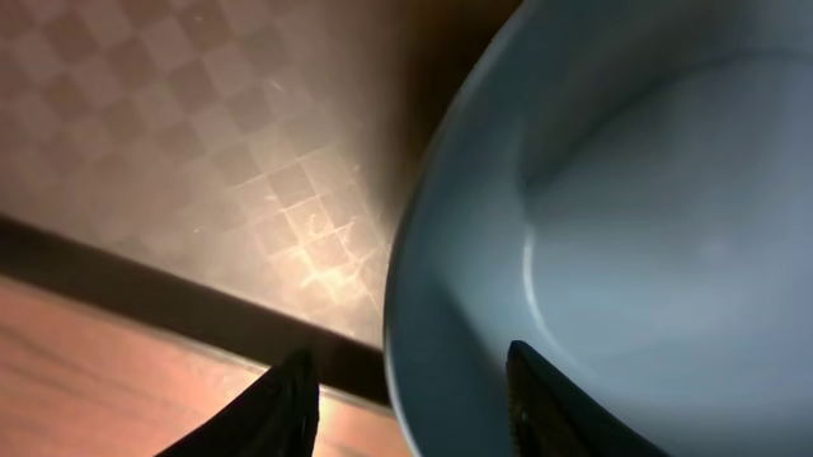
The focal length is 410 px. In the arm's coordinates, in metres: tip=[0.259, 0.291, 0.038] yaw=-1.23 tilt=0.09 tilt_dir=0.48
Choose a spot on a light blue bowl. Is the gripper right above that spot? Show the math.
Light blue bowl: pixel (605, 243)
Going straight down, the gripper lands at: (402, 371)
Gap right in the image ≈ 0.067 m
Gap up in the image ≈ 0.013 m
Image right, in the arm's axes = (cos(yaw), sin(yaw)) = (cos(-1.23), sin(-1.23)) = (0.334, -0.942)
Image up, in the arm's axes = (-sin(yaw), cos(yaw)) = (0.942, 0.334)
Move = gap right × image right + gap up × image up = 0.067 × (0.334, -0.942) + 0.013 × (0.942, 0.334) = (0.035, -0.059) m
Target = tip + move = (0.259, 0.291) + (0.035, -0.059) = (0.294, 0.232) m
Length of the move = √(0.035² + (-0.059)²) = 0.069 m
Lined up (within 0.02 m)? 0.069 ≥ 0.02, so no
